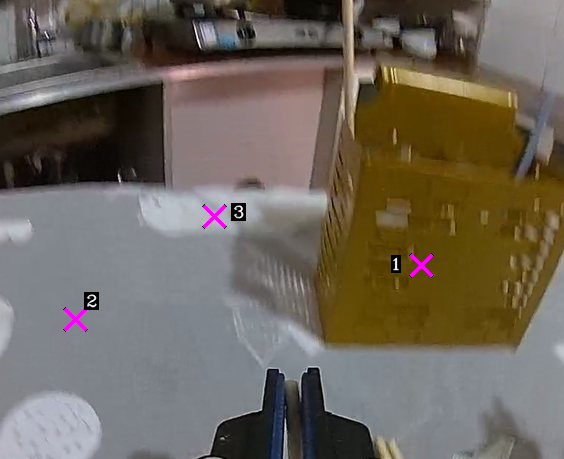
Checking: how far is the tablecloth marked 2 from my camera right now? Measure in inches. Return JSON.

{"answer_in": 10.7}

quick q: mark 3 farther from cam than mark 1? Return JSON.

{"answer": true}

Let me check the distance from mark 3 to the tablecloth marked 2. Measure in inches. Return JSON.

{"answer_in": 6.2}

